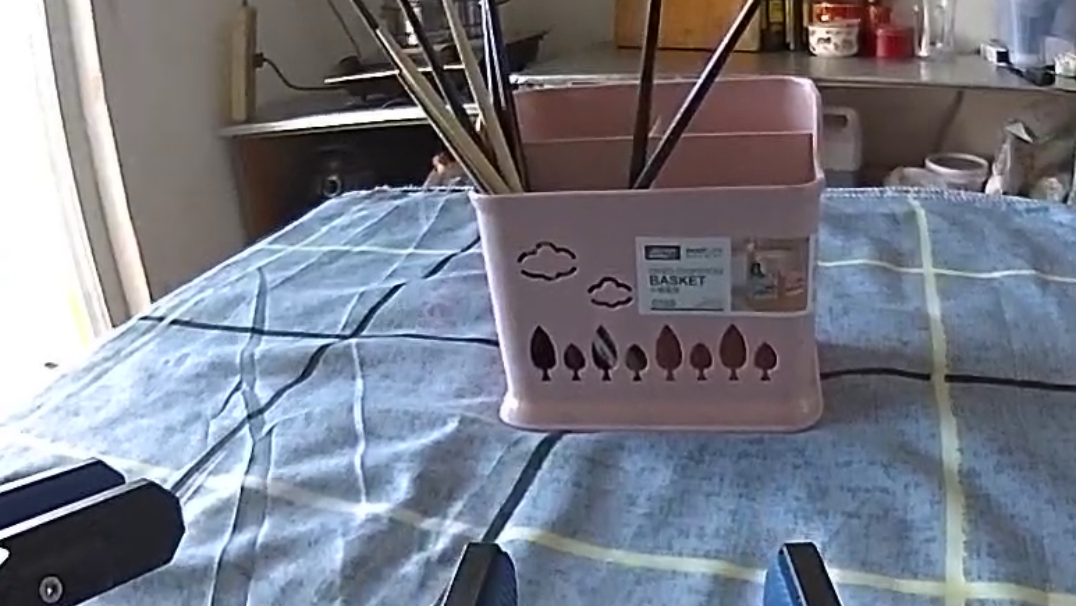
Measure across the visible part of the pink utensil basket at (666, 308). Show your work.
Actual size: about 13.9 cm
Opposite edges: (483, 254), (815, 254)
Size in pixels = 815 - 483 = 332 px
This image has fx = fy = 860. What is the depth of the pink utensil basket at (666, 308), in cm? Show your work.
Distance = focal length * actual size / size in pixels = 860 * 13.9 / 332 = 36.0 cm
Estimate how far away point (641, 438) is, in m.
0.371
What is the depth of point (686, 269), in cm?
35.1
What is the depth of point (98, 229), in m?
1.396
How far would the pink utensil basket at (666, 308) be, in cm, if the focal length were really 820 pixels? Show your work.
Distance = focal length * actual size / size in pixels = 820 * 13.9 / 332 = 34.3 cm
